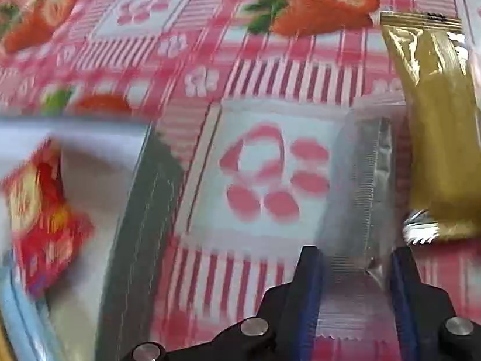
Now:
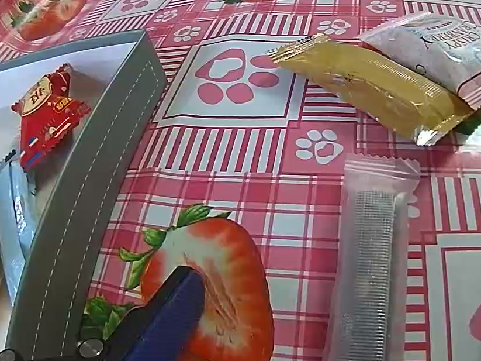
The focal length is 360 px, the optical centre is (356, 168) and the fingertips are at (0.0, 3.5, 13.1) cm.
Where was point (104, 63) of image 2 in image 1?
[101, 142]
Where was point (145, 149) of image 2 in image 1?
[172, 275]
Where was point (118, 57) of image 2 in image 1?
[117, 146]
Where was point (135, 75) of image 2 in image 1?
[148, 187]
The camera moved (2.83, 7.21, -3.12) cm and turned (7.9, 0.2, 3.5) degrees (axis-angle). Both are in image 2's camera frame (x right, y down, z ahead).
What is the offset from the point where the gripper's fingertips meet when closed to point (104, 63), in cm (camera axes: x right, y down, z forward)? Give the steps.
Match in image 1: (101, 142)
Lens distortion: too large to triangulate
Depth by eye ~ 15.5 cm
Right of the camera ~ -13.7 cm
Down from the camera ~ -5.7 cm
From the fingertips = (right, down, depth) - fingertips = (-13.7, -5.7, 15.5) - (0.0, 3.5, 13.1) = (-13.7, -9.2, 2.4) cm
Between the fingers? no
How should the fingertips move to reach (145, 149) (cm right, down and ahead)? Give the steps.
Match in image 1: (172, 275)
Lens distortion: too large to triangulate
Depth by eye ~ 14.6 cm
Right of the camera ~ -9.7 cm
Down from the camera ~ -0.9 cm
From the fingertips = (right, down, depth) - fingertips = (-9.7, -0.9, 14.6) - (0.0, 3.5, 13.1) = (-9.7, -4.4, 1.5) cm
Between the fingers? no
